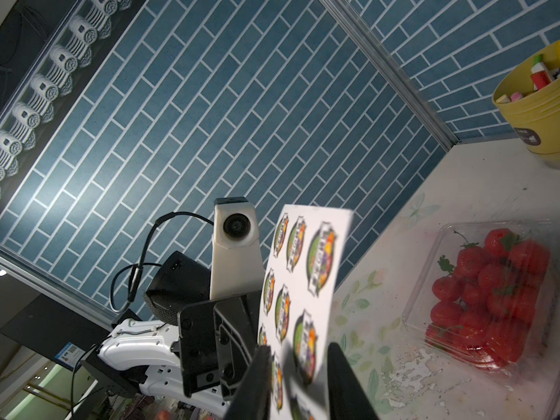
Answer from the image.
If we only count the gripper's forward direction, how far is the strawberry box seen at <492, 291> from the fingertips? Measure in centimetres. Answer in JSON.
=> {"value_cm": 17.9}
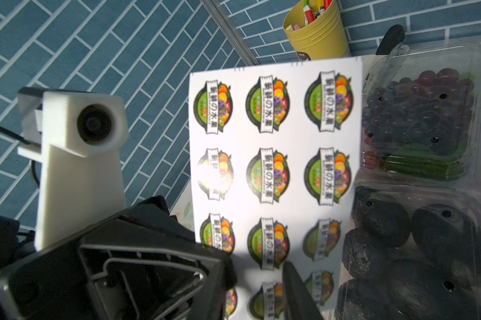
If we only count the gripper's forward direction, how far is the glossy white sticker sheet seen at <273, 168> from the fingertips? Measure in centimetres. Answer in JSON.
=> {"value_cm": 1.3}
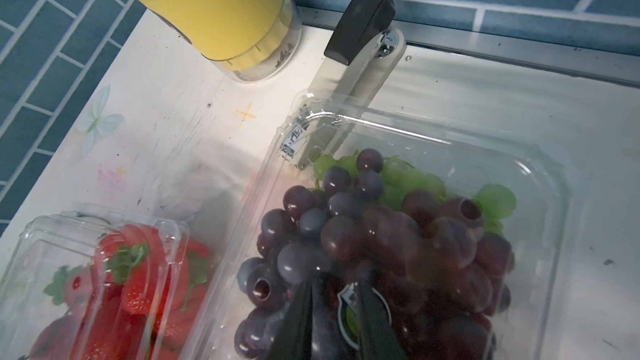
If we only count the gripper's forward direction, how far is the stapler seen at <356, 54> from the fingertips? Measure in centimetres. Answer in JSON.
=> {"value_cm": 13.2}
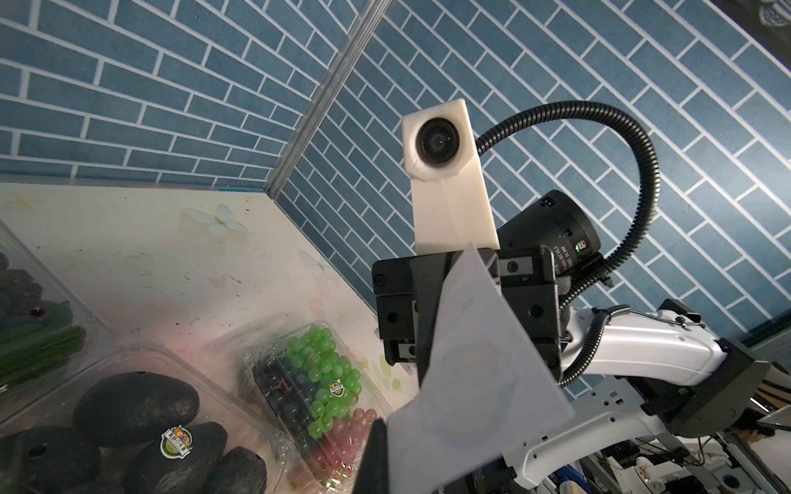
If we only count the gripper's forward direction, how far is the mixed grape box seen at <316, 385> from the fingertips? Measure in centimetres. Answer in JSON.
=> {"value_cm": 19.4}
